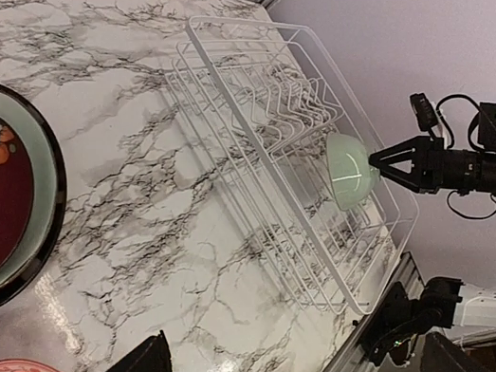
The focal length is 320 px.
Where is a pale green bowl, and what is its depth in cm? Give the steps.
Pixel: (354, 178)
Edge pixels: (346, 135), (359, 202)
Size in the image = sqrt((359 - 346)^2 + (202 - 135)^2) = 68 px
Actual size: about 9.8 cm
Depth = focal length * actual size / size in the image = 320 * 9.8 / 68 = 46.1 cm
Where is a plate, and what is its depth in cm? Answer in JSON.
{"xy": [37, 228], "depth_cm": 20.6}
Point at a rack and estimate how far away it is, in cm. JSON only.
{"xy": [261, 102], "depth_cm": 54.8}
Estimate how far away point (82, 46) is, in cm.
32.6
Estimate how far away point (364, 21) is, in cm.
63.1
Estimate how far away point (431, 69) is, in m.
0.585
